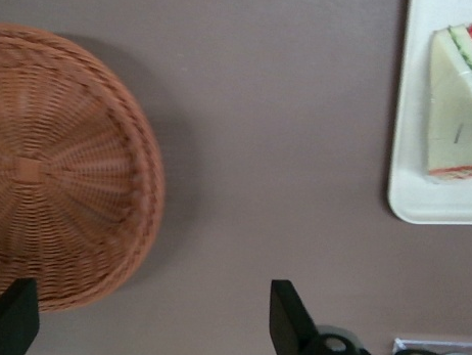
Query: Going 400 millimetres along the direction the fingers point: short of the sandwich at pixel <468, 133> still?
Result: no
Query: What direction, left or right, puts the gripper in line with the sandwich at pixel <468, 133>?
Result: Easy: right.
